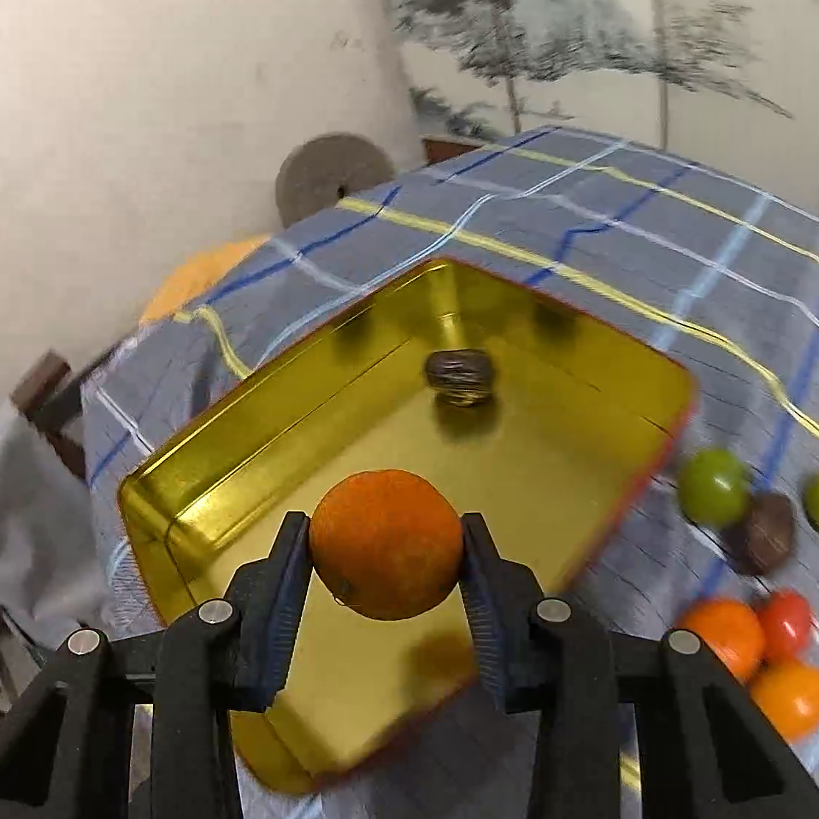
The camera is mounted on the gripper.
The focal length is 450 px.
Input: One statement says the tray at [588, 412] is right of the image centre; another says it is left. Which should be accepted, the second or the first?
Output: the first
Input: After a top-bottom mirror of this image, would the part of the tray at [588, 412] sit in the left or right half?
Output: right
